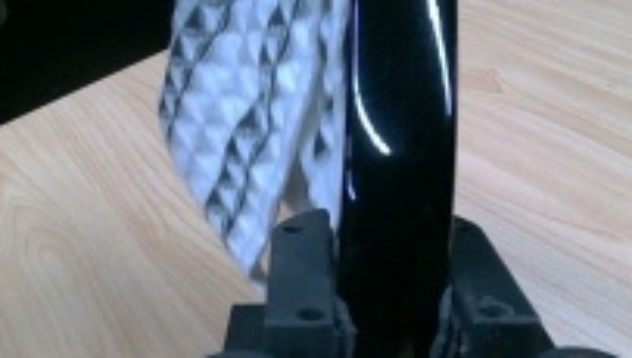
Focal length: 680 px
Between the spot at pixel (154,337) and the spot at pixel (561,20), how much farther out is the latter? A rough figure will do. 0.17 m.
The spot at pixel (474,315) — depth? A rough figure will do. 0.08 m.
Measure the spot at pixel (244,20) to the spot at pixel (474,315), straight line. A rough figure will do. 0.13 m.
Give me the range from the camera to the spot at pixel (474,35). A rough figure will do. 0.50 m.
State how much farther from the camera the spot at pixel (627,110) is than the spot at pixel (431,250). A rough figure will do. 0.32 m.
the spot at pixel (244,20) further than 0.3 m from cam No.
